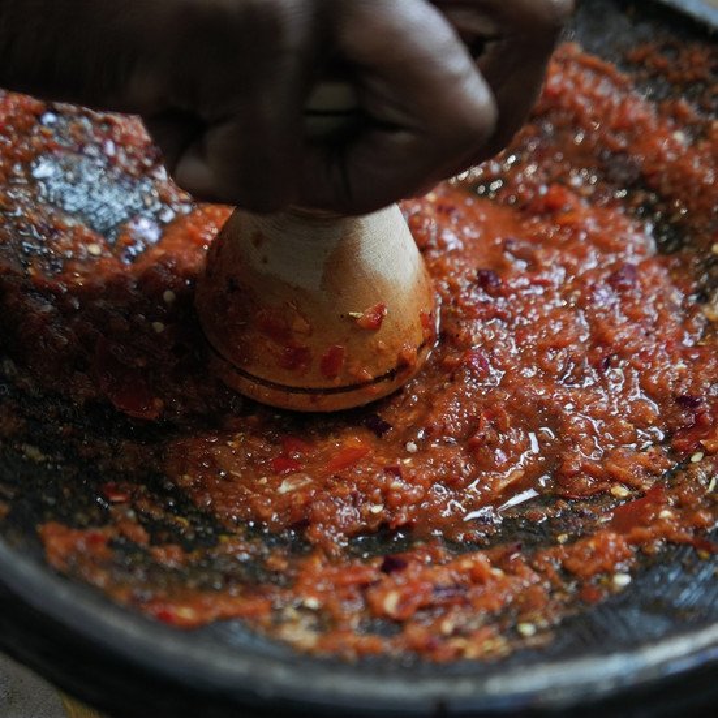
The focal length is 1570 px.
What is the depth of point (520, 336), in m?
0.466
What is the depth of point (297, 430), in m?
0.445
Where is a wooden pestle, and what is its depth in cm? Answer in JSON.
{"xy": [317, 297], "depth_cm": 42.9}
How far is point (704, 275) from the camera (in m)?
0.492
